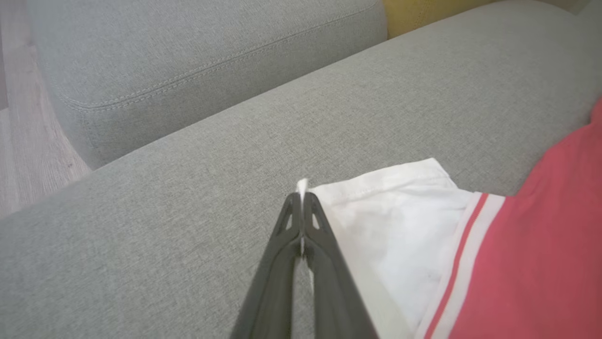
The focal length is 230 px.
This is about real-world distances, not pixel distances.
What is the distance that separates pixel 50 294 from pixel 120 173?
0.304 ft

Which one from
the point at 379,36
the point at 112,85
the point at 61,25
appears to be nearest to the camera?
the point at 112,85

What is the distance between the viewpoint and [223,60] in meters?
0.295

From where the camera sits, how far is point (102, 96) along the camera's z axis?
25.3 centimetres

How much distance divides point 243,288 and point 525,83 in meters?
0.337

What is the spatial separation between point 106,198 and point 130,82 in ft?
0.543

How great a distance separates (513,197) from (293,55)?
31.3cm

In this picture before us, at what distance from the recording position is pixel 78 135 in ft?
0.882

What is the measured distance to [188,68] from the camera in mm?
280

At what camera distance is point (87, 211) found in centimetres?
16.2

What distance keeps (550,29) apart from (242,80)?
46.5cm

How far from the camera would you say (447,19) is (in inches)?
13.03

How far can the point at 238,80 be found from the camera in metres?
0.311

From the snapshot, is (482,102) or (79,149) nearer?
(482,102)

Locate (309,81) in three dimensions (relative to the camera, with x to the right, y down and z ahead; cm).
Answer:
(0.9, -10.4, 24.5)

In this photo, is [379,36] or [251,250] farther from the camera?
[379,36]

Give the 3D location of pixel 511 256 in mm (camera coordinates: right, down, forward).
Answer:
(129, 47, 136)

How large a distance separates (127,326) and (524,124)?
13.34 inches

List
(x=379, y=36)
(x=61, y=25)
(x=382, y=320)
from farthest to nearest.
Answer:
(x=379, y=36), (x=61, y=25), (x=382, y=320)

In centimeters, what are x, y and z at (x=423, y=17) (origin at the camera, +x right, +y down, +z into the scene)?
(24.3, -32.3, 44.4)

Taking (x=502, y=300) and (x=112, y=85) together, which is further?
(x=112, y=85)

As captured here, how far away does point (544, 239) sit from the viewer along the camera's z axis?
0.460 feet

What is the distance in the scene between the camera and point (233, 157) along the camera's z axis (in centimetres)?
18.2
